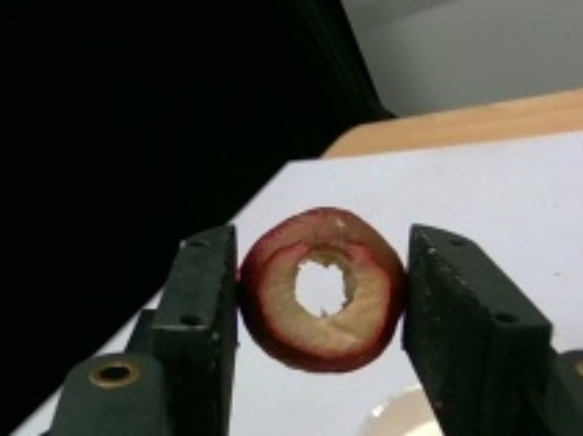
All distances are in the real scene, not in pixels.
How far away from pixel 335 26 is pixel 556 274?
1.352 metres

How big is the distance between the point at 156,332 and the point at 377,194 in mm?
436

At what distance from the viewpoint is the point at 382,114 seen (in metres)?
1.641

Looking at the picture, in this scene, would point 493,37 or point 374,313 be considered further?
point 493,37

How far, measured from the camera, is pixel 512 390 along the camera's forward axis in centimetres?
7.3

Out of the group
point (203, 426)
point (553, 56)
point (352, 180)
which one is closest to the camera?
point (203, 426)

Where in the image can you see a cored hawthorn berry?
[321,291]

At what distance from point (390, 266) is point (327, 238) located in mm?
10

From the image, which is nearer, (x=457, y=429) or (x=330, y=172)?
(x=457, y=429)

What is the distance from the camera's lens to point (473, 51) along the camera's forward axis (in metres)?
1.658

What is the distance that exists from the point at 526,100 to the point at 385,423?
357 millimetres

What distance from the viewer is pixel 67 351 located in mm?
1239

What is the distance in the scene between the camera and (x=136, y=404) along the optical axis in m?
0.063

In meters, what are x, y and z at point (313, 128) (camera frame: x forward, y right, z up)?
(1.618, 0.058, 0.239)

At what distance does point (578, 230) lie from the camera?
0.331 m

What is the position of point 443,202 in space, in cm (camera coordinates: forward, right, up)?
(43.1, 10.8, 1.1)

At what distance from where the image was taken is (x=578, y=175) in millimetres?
371

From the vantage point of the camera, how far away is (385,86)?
188.5cm
